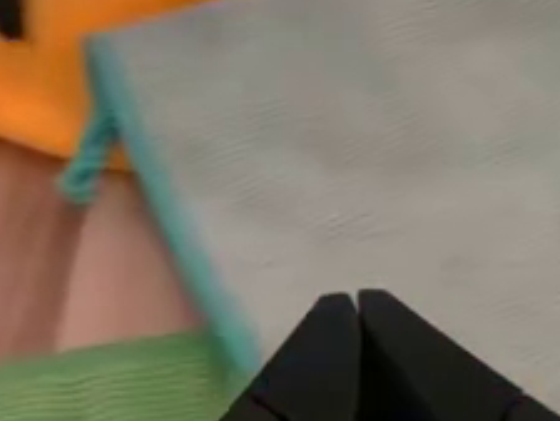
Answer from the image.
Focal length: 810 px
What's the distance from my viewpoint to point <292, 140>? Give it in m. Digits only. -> 0.215
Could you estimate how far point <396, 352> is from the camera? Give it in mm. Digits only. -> 86
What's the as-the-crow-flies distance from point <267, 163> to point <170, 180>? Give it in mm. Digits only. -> 26
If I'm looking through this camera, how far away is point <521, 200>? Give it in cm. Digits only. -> 19.7
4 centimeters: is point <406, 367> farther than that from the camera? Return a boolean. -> True
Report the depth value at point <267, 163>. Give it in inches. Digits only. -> 8.4
